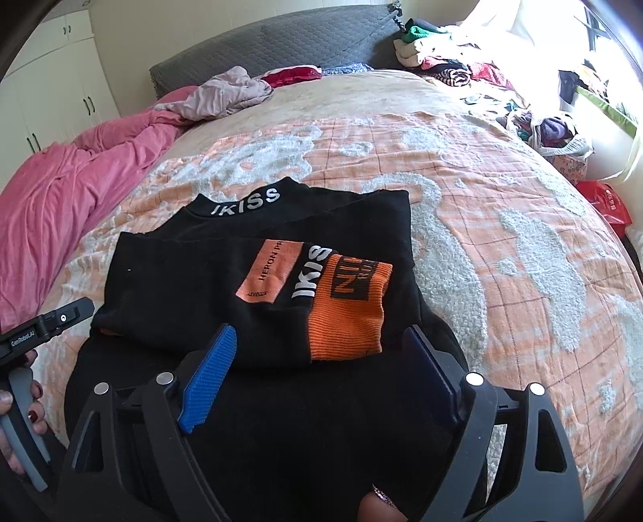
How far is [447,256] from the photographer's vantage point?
0.671 ft

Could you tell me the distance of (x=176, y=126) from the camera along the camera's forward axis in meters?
0.88

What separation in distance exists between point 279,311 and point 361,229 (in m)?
0.11

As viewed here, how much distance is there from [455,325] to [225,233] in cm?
24.9

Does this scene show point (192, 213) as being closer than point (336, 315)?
No

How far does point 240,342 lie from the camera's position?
0.539ft

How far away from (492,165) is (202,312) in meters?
0.44

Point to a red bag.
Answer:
[606, 200]

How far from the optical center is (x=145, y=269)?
23.6 centimetres

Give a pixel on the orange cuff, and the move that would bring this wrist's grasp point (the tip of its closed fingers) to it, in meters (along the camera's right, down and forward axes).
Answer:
(349, 318), offset (0.019, 0.001, 0.038)

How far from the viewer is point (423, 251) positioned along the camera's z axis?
0.707 ft

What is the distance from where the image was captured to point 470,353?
0.470 ft

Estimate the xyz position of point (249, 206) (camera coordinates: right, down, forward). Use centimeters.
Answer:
(-8.5, -7.0, 28.9)

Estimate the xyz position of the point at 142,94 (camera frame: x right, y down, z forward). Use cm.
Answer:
(-170.9, -164.2, 148.9)

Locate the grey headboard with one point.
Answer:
(301, 44)

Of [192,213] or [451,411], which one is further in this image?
[192,213]

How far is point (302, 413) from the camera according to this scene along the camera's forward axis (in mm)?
136

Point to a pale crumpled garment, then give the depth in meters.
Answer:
[229,92], 0.859 meters

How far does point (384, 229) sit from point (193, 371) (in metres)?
0.19

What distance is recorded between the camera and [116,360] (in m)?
0.17

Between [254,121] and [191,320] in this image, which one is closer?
[191,320]
